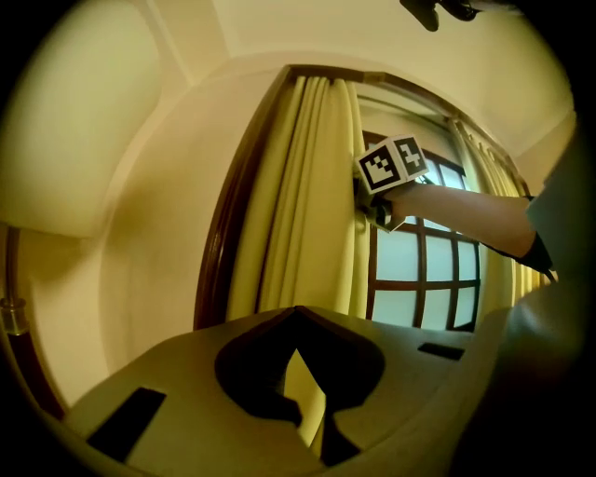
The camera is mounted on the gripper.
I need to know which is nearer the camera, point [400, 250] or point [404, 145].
Point [404, 145] is nearer the lens.
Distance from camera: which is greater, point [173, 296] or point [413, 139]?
Point [173, 296] is deeper.
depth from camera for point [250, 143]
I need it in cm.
Approximately 29.3 cm.
